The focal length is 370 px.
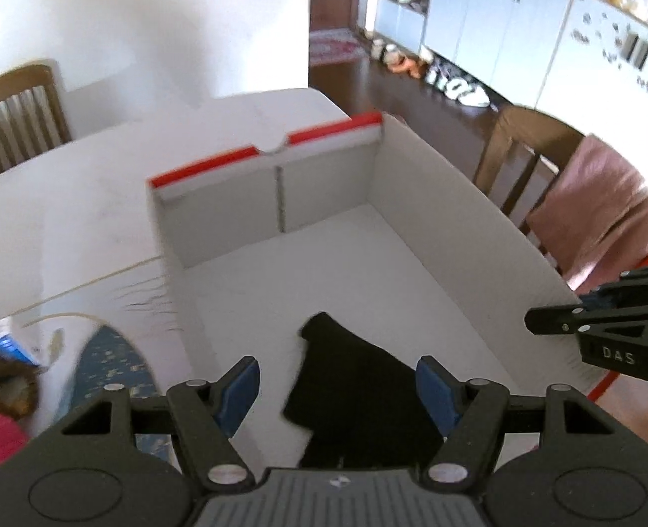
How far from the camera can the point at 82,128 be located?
103.1 cm

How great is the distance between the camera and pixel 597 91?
1246 mm

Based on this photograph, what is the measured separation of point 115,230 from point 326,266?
0.237m

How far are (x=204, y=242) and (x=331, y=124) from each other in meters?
0.146

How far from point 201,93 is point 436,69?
1692 mm

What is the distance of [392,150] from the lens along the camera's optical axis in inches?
12.55

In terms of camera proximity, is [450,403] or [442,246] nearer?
[450,403]

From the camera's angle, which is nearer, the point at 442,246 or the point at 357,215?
the point at 442,246

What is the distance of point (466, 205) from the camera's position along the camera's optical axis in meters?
0.262

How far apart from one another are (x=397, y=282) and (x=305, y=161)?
0.436 feet

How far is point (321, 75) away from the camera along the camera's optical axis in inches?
86.64

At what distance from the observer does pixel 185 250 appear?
30.9 centimetres

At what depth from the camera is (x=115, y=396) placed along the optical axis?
0.084 metres

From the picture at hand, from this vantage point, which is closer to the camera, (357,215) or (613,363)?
(613,363)

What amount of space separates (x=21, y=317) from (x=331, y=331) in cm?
32.5

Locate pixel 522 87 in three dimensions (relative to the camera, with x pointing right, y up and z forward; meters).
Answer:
(1.058, 0.959, 1.664)

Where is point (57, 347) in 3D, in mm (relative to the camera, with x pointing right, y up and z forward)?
(-252, -77, 281)

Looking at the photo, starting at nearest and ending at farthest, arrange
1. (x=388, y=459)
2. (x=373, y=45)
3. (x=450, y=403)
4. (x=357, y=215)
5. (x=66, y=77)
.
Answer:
(x=450, y=403) < (x=388, y=459) < (x=357, y=215) < (x=66, y=77) < (x=373, y=45)

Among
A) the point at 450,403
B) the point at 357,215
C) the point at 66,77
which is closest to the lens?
the point at 450,403

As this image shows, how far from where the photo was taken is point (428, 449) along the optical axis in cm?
23.3

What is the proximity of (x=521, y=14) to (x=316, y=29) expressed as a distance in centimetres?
177.4

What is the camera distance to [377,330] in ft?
0.987

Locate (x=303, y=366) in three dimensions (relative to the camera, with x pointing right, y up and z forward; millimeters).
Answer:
(-16, -77, 273)
